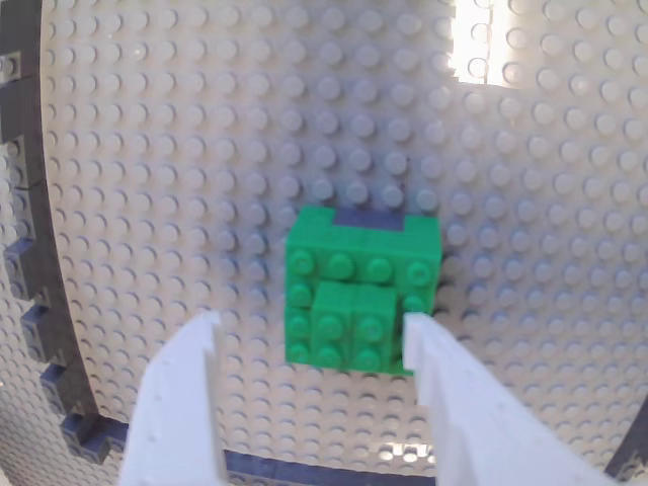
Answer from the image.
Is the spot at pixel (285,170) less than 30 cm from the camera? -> yes
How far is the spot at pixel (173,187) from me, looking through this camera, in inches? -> 5
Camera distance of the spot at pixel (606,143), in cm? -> 12
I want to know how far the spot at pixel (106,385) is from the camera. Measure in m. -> 0.18
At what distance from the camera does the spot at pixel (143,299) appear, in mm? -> 156
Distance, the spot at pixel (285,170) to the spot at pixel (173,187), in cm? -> 3
